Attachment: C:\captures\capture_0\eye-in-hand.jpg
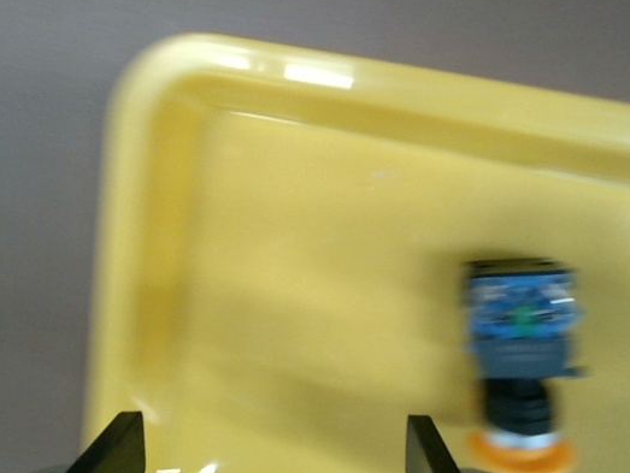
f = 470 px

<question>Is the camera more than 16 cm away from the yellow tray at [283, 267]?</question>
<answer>yep</answer>
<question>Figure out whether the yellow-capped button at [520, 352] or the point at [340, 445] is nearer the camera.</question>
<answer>the yellow-capped button at [520, 352]</answer>
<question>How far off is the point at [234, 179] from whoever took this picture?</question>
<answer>20.1 cm</answer>
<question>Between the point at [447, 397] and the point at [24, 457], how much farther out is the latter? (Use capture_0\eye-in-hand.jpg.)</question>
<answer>4.5 cm</answer>
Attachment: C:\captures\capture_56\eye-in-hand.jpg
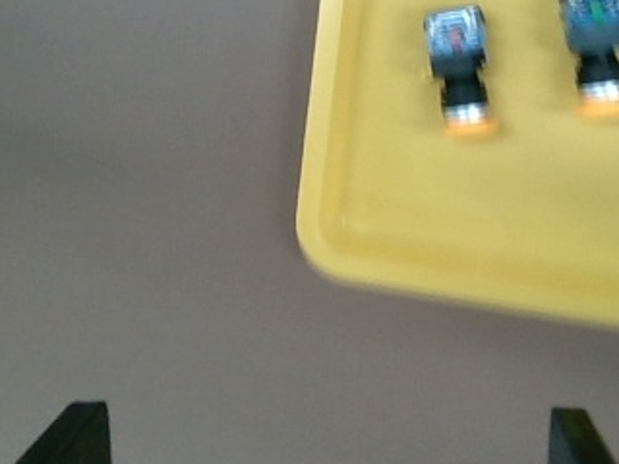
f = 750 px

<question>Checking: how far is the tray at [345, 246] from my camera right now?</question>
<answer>49.5 cm</answer>
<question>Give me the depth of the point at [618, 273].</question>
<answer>47.6 cm</answer>
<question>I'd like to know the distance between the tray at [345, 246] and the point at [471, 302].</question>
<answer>9.4 cm</answer>
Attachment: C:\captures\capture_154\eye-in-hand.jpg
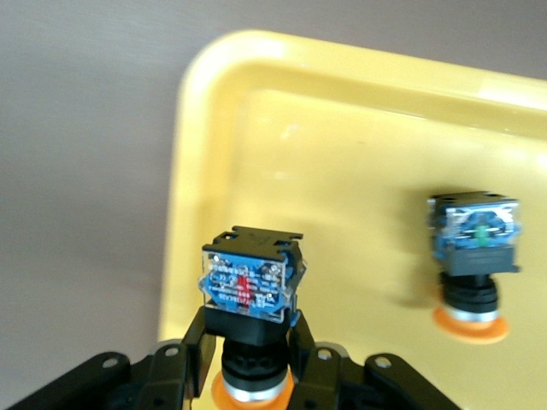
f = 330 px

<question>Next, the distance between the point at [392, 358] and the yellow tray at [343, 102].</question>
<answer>13.1 cm</answer>
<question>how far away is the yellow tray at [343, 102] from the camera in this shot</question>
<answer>18.3 cm</answer>
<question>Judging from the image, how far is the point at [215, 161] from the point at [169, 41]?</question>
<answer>7.1 cm</answer>
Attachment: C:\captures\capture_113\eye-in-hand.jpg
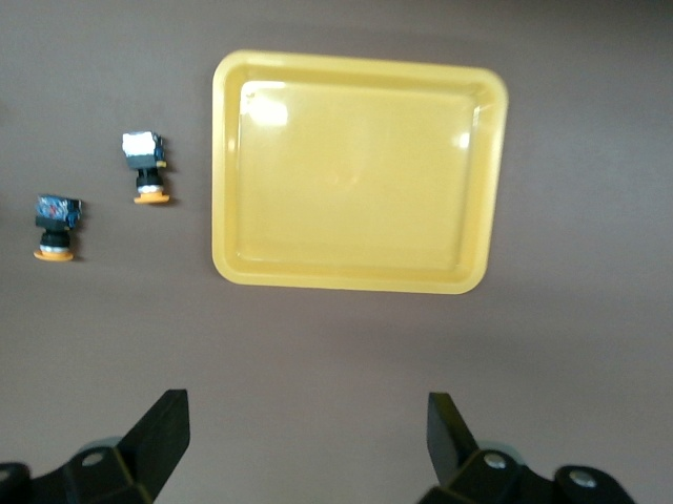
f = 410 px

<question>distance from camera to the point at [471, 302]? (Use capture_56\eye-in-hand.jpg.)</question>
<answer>50.4 cm</answer>
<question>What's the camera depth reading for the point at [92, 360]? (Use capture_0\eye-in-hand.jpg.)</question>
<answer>23.0 cm</answer>
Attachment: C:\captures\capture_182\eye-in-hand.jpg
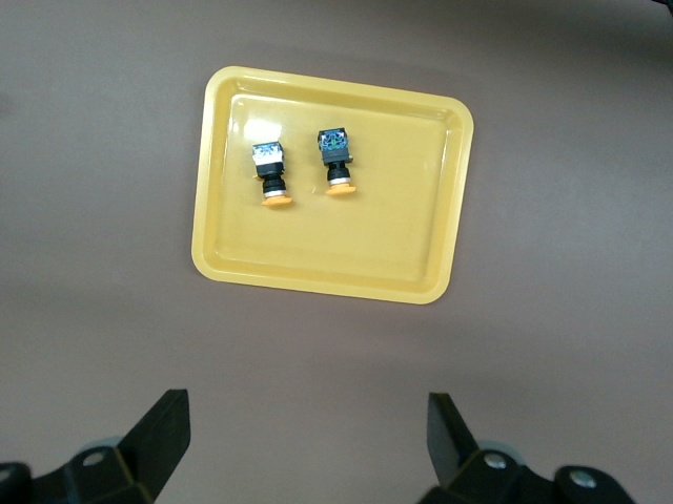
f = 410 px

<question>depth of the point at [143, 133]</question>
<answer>52.0 cm</answer>
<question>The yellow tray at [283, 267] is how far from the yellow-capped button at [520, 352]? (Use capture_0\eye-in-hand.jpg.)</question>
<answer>9.9 cm</answer>
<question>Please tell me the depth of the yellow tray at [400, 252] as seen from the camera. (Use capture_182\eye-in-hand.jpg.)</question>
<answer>55.1 cm</answer>
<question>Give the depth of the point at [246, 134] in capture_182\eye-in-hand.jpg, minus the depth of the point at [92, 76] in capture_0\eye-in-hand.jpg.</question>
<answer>32.1 cm</answer>
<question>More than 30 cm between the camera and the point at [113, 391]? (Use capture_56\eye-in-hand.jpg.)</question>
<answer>yep</answer>
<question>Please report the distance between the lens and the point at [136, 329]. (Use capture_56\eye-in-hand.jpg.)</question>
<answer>56.3 cm</answer>
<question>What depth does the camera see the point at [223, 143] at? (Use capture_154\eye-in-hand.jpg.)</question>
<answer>18.8 cm</answer>
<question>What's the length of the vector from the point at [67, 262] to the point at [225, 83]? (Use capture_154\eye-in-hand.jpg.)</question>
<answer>16.6 cm</answer>
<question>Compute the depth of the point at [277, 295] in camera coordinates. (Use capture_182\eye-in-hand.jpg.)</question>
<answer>55.2 cm</answer>
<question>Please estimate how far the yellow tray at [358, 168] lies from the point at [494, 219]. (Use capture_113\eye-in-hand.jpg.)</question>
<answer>18.6 cm</answer>
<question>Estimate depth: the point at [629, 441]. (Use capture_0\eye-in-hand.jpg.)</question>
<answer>19.4 cm</answer>
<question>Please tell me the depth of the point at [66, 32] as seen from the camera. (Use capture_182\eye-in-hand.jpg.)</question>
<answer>50.2 cm</answer>
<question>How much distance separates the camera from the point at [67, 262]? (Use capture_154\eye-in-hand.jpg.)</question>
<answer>22.5 cm</answer>
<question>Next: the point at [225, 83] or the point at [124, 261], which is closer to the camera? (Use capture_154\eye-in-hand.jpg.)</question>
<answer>the point at [225, 83]</answer>
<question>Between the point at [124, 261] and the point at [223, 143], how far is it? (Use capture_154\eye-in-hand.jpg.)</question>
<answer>10.9 cm</answer>
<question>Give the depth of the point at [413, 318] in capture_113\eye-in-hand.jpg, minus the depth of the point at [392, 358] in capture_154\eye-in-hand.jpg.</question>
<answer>42.5 cm</answer>
